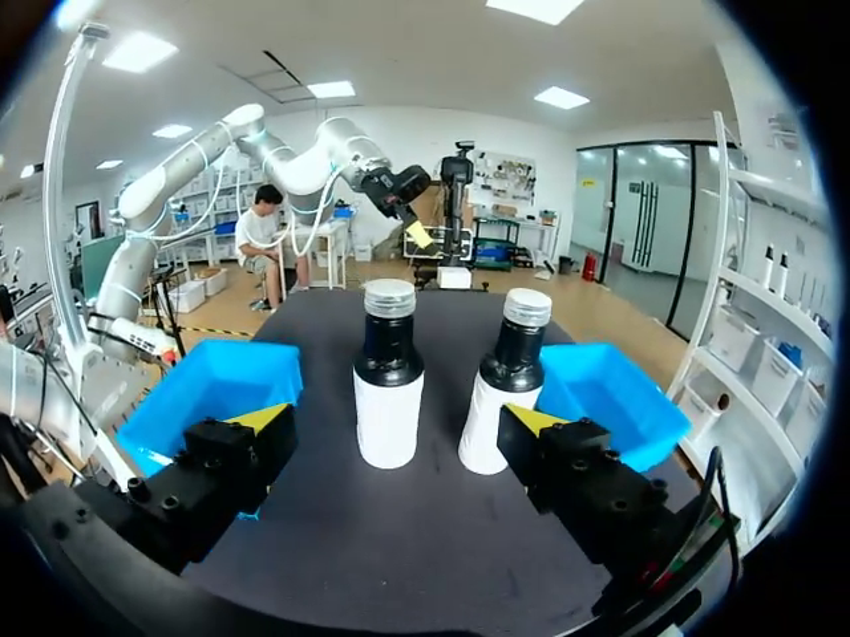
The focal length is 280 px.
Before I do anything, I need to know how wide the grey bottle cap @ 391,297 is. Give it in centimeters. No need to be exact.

4

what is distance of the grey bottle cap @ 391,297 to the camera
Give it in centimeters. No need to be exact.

20

